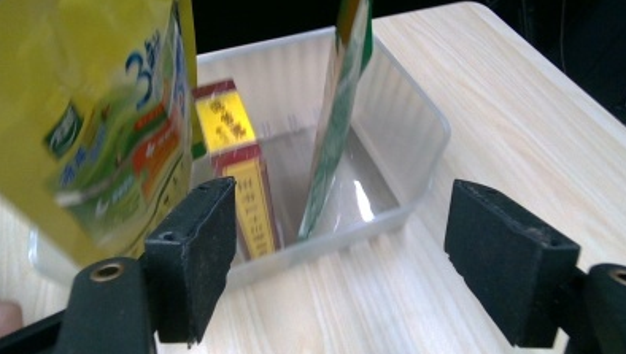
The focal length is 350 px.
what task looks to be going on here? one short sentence The gripper seems to be packing items into a clear plastic bin or picking them out of it.
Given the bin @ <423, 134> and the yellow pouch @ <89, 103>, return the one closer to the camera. the yellow pouch
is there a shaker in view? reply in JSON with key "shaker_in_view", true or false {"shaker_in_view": false}
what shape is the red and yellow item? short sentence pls It's a long, narrow rectangular box.
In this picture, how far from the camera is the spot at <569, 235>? approx. 27.3 cm
